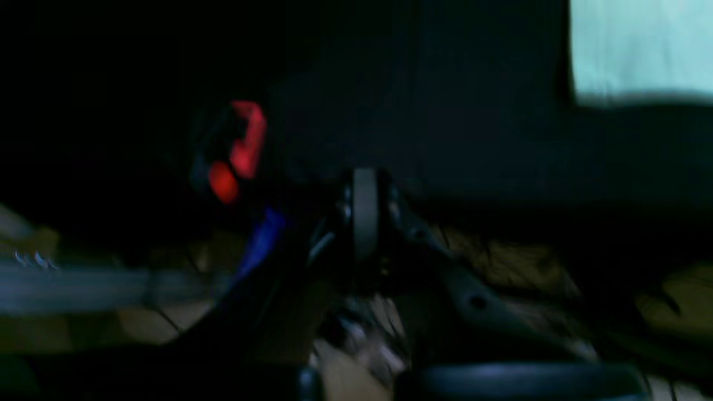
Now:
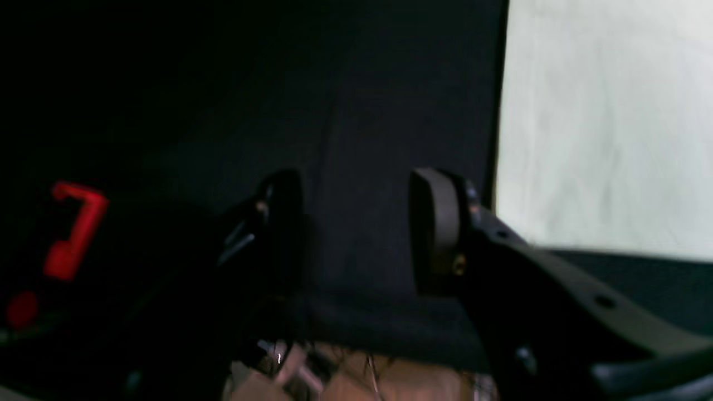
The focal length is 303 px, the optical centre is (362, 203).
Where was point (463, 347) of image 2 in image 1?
[553, 181]
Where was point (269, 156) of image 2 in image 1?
[379, 71]
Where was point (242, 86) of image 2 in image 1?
[352, 29]
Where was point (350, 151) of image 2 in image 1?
[441, 55]
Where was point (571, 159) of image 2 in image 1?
[635, 24]
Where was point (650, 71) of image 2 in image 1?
out of view
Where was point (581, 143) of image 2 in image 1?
[643, 10]
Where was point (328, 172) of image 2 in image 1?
[426, 73]
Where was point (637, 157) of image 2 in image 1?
[698, 12]
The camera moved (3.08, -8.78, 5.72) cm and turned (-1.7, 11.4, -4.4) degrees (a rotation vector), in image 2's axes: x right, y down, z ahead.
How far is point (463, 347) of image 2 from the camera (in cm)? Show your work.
Match in image 1: (553, 181)
Lens distortion: small
Corrected for the turn = (553, 181) rotated by (1.7, -11.4, 4.4) degrees = (479, 186)
Shift in y = 186 - 347 = -161 px
Pixels from centre = 186 - 203 = -17 px
Depth = (focal length × move down - pixels from centre × move ahead) / shift = (303 × (-8.78) - (-17) × 5.72) / (-161) = (-2660.34 - (-97.24)) / (-161) = -2563.1 / (-161) = 15.9 cm
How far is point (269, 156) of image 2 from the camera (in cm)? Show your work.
Match in image 1: (379, 71)
Lens distortion: small
Corrected for the turn = (379, 71) rotated by (1.7, -11.4, 4.4) degrees = (329, 59)
Shift in y = 59 - 156 = -97 px
Pixels from centre = 59 - 203 = -144 px
Depth = (focal length × move down - pixels from centre × move ahead) / shift = (303 × (-8.78) - (-144) × 5.72) / (-97) = (-2660.34 - (-823.68)) / (-97) = -1836.66 / (-97) = 18.9 cm
